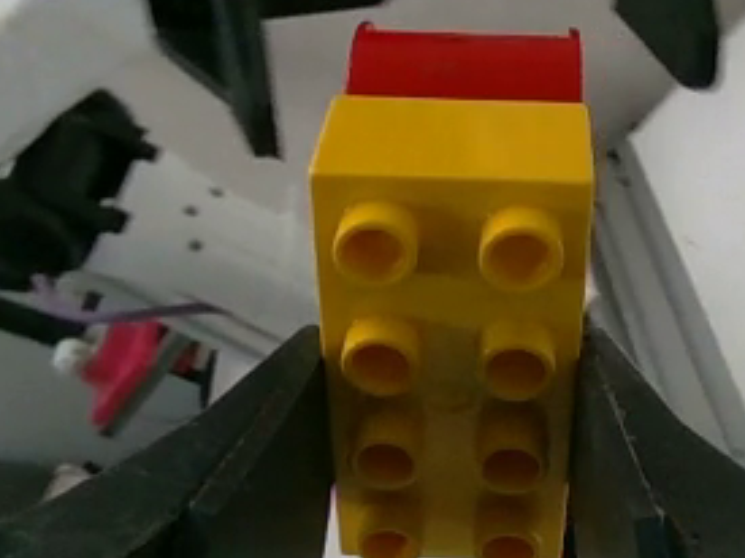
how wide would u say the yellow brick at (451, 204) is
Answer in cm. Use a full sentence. The estimated width of the yellow brick at (451, 204) is 3.1 cm.
